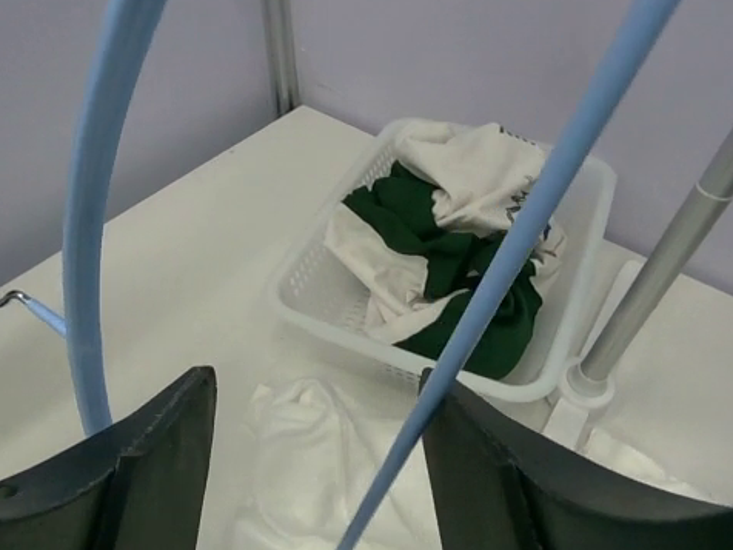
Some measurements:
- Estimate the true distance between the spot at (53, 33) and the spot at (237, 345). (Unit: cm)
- 40.2 cm
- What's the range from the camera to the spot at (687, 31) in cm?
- 57.2 cm
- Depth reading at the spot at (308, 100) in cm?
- 96.9 cm
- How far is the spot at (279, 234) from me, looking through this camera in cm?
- 75.1 cm
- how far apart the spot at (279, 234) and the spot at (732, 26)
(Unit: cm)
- 49.7 cm
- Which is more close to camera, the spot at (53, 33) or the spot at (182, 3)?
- The spot at (53, 33)
